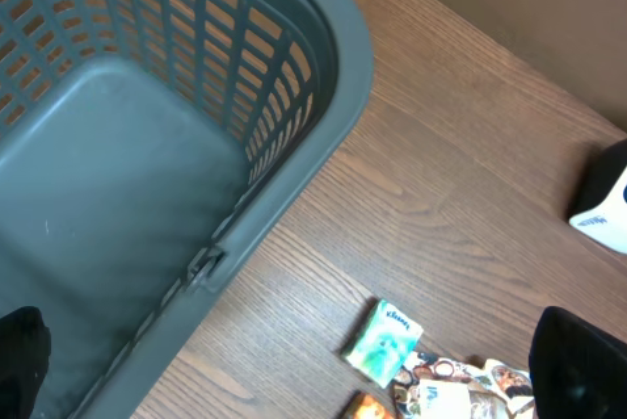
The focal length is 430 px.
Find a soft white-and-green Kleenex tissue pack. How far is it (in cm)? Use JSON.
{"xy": [390, 332], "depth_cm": 44.8}
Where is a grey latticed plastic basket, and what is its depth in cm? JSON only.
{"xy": [108, 92], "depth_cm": 46.6}
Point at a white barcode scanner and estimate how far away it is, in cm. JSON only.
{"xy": [626, 214], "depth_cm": 46.1}
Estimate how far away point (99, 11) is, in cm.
39.6
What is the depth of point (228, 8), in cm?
28.0
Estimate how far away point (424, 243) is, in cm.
49.7
